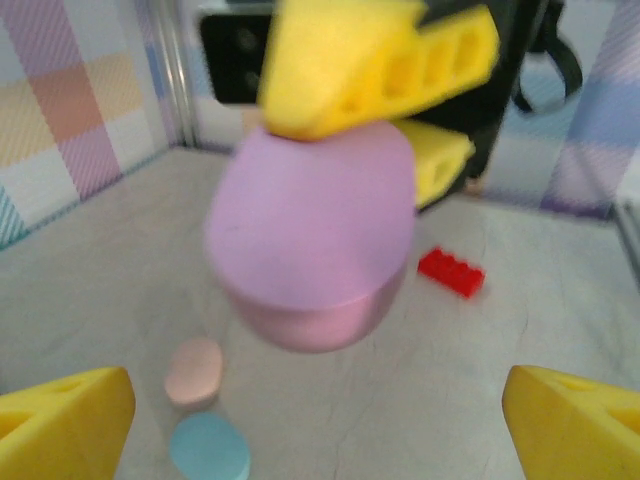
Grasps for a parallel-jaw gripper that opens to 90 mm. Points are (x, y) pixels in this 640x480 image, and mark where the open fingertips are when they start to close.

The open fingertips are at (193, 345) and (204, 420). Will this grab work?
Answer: Yes

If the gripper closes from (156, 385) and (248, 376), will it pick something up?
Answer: No

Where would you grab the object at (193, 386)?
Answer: [[158, 408], [231, 355]]

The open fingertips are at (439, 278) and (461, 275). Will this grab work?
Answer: No

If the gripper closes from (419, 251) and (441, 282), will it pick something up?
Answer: No

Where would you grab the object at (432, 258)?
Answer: [[415, 261], [477, 298]]

